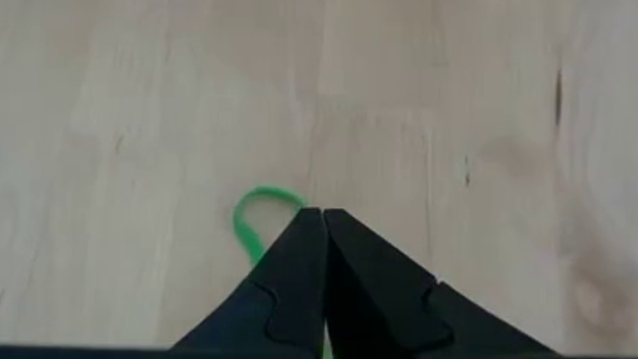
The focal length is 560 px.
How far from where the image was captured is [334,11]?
229 millimetres

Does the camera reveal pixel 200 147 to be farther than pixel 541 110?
No

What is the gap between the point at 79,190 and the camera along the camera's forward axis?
19.4cm

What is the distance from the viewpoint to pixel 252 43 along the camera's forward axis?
22.0cm

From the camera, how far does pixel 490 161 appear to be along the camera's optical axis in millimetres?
220

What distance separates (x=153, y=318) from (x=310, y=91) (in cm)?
10.2

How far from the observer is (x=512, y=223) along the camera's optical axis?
21.4 centimetres

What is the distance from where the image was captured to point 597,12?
24.7cm

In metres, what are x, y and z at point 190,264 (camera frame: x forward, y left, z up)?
(0.193, 0.045, -0.030)

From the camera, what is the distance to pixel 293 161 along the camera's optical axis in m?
0.209

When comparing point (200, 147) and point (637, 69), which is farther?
point (637, 69)

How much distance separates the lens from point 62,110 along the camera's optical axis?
20.1cm

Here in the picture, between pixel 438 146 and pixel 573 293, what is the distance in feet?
0.227

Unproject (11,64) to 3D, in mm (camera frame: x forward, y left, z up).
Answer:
(202, 121, 45)

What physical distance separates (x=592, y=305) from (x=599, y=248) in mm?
21

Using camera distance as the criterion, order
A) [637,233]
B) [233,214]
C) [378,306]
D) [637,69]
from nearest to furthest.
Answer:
1. [378,306]
2. [233,214]
3. [637,233]
4. [637,69]

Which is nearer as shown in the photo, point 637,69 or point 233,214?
point 233,214

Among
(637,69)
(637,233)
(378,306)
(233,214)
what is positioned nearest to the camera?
(378,306)

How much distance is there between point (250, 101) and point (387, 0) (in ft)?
0.245

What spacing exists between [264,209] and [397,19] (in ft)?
0.323

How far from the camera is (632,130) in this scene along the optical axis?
9.15 inches

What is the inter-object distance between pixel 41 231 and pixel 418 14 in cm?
17.1

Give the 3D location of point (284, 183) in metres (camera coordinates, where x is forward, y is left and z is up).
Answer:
(0.206, 0.013, -0.001)
